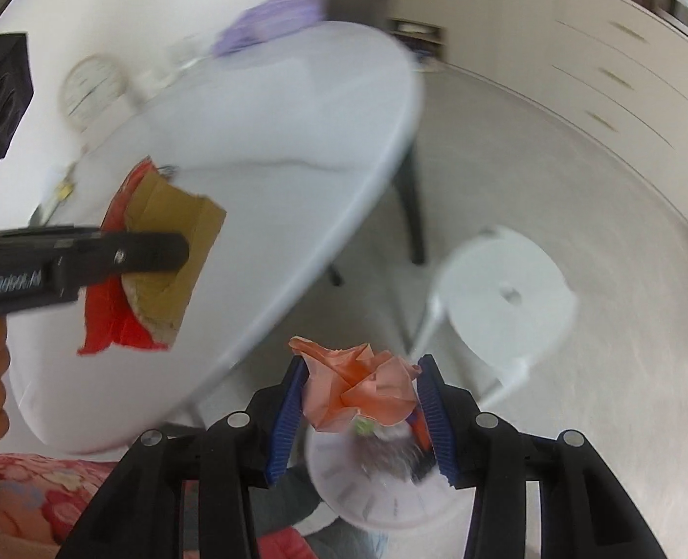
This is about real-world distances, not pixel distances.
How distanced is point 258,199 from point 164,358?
187mm

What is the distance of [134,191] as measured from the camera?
100mm

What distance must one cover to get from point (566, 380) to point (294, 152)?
1023 millimetres

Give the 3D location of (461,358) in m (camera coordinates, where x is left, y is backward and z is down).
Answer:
(-0.371, -0.881, 0.250)

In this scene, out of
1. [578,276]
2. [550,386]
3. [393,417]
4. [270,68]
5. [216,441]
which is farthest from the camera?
[578,276]

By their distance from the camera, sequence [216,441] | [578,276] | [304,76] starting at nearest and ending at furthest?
[216,441]
[304,76]
[578,276]

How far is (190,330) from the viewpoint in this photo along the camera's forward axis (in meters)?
0.251

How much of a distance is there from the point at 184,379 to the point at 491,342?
0.482 metres

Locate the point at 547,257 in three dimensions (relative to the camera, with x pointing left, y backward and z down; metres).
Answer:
(-0.423, -0.527, -0.049)

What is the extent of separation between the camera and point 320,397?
0.332 feet

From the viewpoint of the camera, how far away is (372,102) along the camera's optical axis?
1.136 feet

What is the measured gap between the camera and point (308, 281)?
0.827 feet

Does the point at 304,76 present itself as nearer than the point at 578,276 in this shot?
Yes

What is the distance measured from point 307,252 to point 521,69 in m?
1.915

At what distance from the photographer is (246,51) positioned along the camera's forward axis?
616mm

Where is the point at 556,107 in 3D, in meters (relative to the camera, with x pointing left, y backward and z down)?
(-1.231, -1.233, -1.036)

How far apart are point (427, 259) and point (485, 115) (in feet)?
3.437

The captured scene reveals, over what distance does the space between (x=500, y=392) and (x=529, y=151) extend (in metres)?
1.260

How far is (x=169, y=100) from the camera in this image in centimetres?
58.8

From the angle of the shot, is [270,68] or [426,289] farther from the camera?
[426,289]

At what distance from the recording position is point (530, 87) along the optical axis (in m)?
1.295

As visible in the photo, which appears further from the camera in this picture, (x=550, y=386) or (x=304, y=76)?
(x=550, y=386)

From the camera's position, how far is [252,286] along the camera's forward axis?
255 mm
